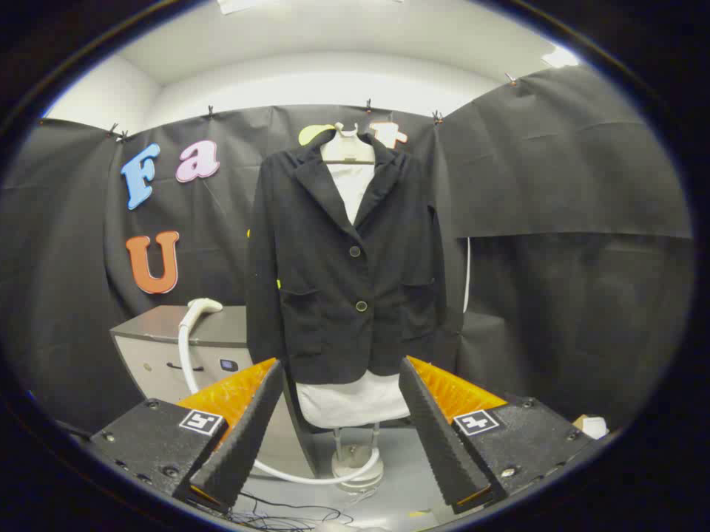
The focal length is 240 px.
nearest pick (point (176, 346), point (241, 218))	point (176, 346)
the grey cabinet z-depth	40.1 centimeters
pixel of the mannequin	(350, 173)
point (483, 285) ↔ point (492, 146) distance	68.1 centimeters
